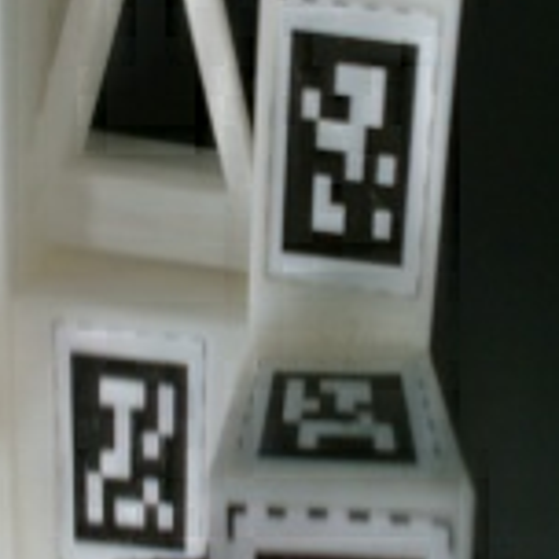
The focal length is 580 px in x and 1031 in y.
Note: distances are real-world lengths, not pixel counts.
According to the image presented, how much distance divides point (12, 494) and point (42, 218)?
0.027 meters

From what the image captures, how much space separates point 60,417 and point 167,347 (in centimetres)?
2.0

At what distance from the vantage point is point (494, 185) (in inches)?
7.52

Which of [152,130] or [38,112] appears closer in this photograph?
[38,112]

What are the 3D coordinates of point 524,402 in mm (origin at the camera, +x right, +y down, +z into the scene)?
(85, 24, 202)

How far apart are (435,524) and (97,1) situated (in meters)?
0.071

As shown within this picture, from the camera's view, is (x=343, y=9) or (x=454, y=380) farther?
(x=454, y=380)

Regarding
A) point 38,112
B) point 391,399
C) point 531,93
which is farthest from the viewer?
point 531,93

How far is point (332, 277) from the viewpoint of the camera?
9.3 centimetres

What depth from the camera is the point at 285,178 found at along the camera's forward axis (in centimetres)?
9.1

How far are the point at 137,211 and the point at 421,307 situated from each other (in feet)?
0.160

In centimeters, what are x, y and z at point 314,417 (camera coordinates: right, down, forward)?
(0.4, 1.0, 7.4)

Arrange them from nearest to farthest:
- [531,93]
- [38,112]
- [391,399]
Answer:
[391,399]
[38,112]
[531,93]

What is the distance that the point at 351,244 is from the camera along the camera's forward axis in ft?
0.301

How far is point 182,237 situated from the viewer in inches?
3.98

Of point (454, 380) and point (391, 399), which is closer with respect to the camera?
point (391, 399)

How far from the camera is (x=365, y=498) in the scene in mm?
64

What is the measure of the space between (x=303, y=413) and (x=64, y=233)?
1.98 inches

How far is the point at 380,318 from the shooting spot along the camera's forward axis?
9.4cm

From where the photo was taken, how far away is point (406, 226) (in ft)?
0.298

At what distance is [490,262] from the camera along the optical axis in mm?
195

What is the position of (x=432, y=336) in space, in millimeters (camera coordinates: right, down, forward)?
(53, 11, 200)

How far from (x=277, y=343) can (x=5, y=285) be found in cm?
4.4
